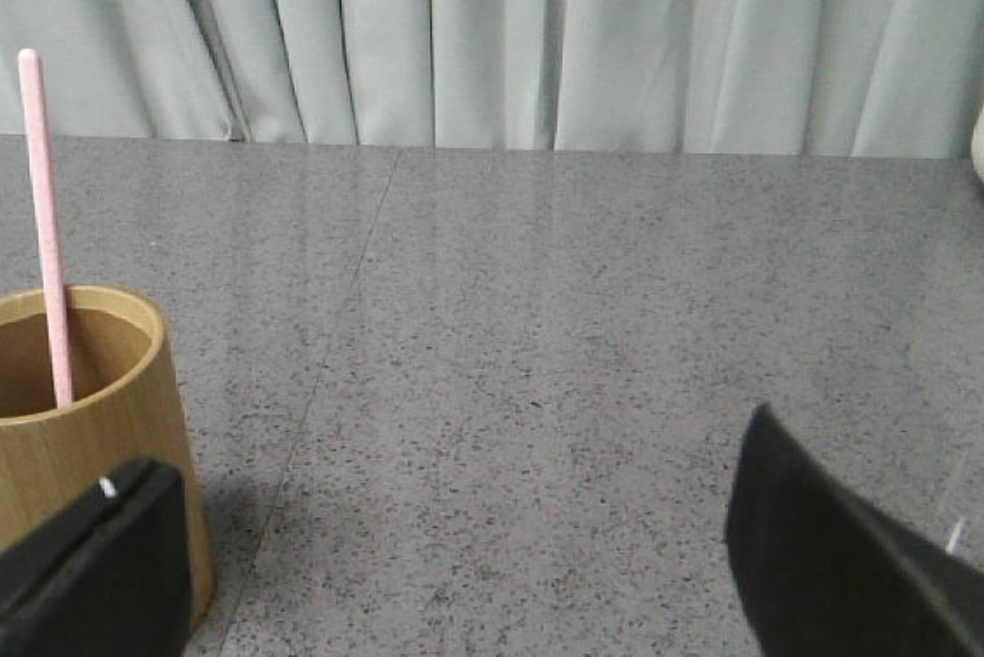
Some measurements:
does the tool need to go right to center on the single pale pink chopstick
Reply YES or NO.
NO.
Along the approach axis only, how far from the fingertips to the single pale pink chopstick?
20.8 cm.
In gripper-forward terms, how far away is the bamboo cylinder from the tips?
13.4 cm.
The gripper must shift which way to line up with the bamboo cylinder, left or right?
Left.
